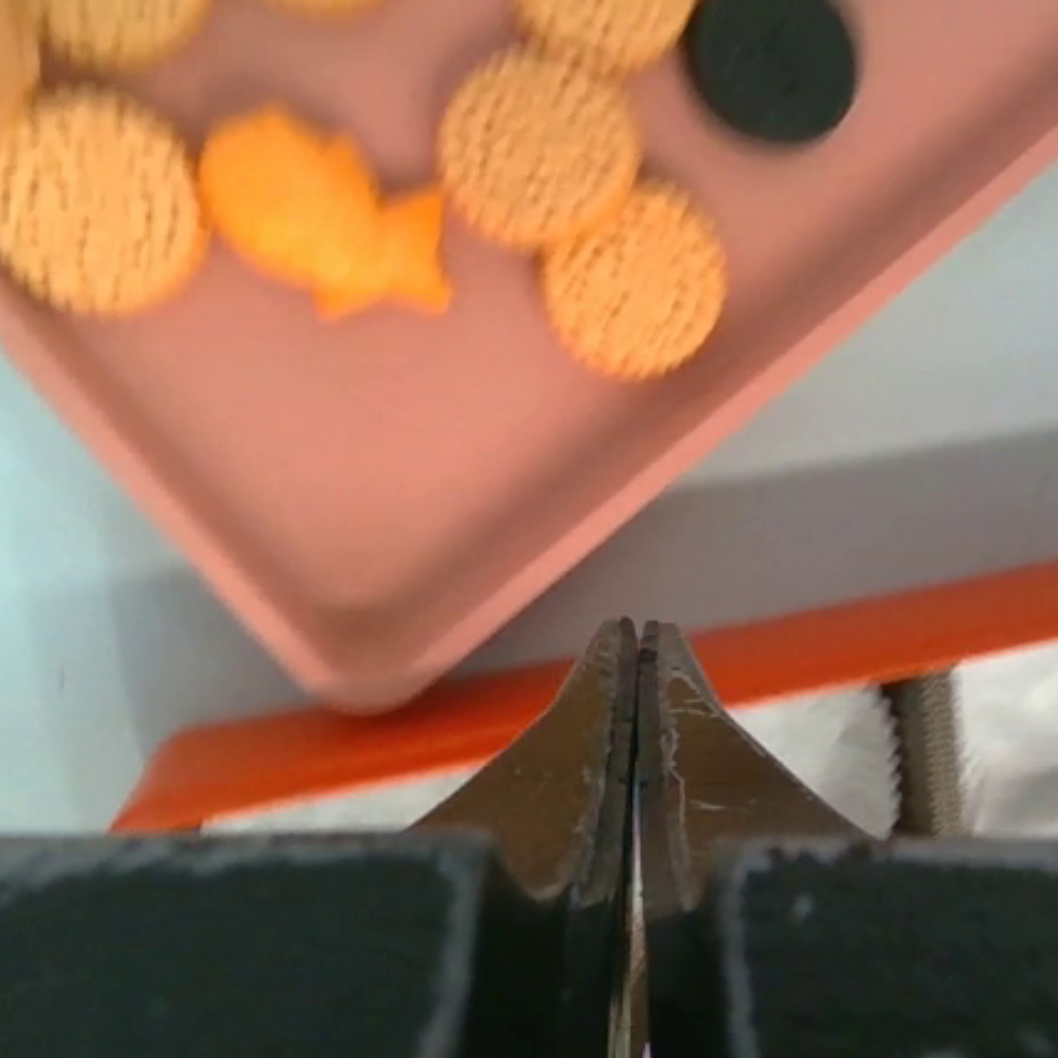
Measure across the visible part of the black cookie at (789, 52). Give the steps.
True size ≈ 4.5 cm
Edge pixels: (695, 91), (849, 29)
Size in pixels = √((849 - 695)² + (91 - 29)²) = 166 px
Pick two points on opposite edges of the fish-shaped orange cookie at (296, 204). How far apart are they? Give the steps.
True size ≈ 6.5 cm
Edge pixels: (204, 150), (451, 294)
Size in pixels = √((451 - 204)² + (294 - 150)²) = 286 px
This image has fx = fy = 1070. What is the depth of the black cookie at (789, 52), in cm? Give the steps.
Depth = focal length · true size / size in pixels = 1070 · 4.5 / 166 = 29.0 cm
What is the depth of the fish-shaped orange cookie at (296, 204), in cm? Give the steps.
Depth = focal length · true size / size in pixels = 1070 · 6.5 / 286 = 24.3 cm
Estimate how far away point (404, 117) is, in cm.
26.7
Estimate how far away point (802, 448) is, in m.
0.318
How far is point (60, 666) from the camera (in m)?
0.277
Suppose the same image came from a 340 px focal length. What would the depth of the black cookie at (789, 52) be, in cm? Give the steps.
Depth = focal length · true size / size in pixels = 340 · 4.5 / 166 = 9.2 cm
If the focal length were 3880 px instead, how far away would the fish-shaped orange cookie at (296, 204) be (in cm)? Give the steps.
Depth = focal length · true size / size in pixels = 3880 · 6.5 / 286 = 88.2 cm
